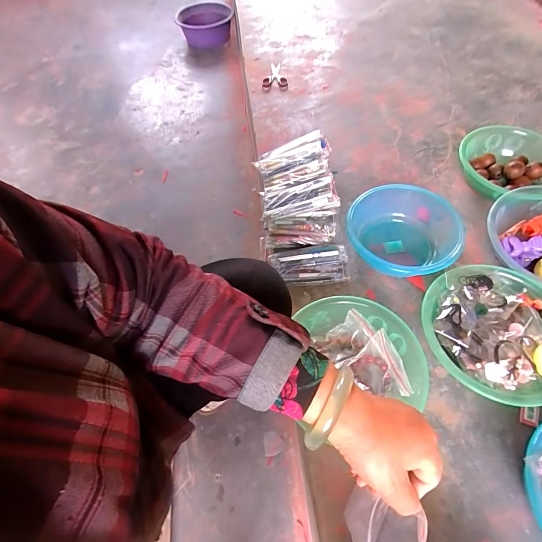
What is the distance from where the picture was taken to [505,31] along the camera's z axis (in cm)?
114.8

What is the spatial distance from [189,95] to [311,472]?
155.8 centimetres

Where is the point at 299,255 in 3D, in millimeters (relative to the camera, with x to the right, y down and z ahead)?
(60, -31, 667)

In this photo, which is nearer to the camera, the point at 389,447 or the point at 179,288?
the point at 389,447

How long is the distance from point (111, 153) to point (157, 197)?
356 mm

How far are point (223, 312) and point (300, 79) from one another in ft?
3.340

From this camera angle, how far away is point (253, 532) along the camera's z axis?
0.614 meters

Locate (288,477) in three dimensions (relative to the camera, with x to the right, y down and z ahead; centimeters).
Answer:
(3.7, 42.6, 66.0)

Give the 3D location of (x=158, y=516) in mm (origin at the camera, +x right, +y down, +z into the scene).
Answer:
(-115, 250, 326)

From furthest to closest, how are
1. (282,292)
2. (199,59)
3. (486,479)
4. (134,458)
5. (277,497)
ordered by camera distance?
(199,59)
(277,497)
(486,479)
(282,292)
(134,458)

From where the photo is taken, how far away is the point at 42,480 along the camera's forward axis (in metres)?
0.170

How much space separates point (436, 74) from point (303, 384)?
1.173 meters

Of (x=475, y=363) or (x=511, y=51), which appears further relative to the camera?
(x=511, y=51)

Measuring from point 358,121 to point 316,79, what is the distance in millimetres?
238

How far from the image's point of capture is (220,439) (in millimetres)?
705

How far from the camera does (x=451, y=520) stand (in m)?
0.461

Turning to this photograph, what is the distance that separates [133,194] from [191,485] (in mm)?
961

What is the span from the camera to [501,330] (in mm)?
526

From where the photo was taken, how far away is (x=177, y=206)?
1.150m

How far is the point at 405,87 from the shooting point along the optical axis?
100.7cm

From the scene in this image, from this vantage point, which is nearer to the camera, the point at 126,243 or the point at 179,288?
the point at 126,243

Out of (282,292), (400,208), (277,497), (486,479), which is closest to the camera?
(282,292)

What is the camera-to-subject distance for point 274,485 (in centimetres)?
65.4
